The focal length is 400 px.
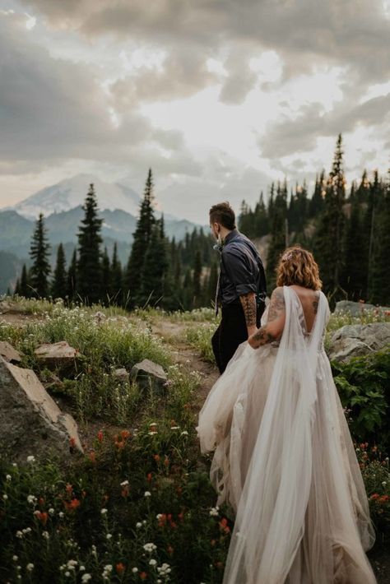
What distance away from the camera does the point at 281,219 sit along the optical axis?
6222 centimetres

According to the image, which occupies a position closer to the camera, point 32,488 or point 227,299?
point 32,488

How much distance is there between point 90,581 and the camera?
353 centimetres

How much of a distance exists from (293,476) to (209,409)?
50.8 inches

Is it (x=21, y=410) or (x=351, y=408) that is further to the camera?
(x=351, y=408)

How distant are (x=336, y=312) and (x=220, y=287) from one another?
25.9ft

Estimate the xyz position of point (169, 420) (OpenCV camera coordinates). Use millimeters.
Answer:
(-362, 1800, 5613)

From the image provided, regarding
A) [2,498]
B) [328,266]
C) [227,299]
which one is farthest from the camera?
[328,266]

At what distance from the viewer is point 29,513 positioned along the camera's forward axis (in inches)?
162

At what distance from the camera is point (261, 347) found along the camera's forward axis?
188 inches

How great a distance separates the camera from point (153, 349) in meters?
7.61

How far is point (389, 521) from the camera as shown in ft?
15.3

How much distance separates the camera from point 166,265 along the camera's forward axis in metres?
43.8

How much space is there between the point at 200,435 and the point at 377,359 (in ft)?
10.7

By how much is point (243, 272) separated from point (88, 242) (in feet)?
140

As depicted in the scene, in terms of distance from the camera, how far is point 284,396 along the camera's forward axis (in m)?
4.39

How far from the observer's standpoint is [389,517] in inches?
184

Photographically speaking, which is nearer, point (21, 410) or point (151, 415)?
point (21, 410)

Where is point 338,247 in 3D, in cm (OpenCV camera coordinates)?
(1515, -465, 4238)

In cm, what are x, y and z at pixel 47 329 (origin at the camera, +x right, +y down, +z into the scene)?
(-289, 73, 786)

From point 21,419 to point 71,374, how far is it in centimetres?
187

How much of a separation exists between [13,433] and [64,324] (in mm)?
3345

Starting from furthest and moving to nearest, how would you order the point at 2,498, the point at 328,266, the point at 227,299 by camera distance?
the point at 328,266 > the point at 227,299 > the point at 2,498
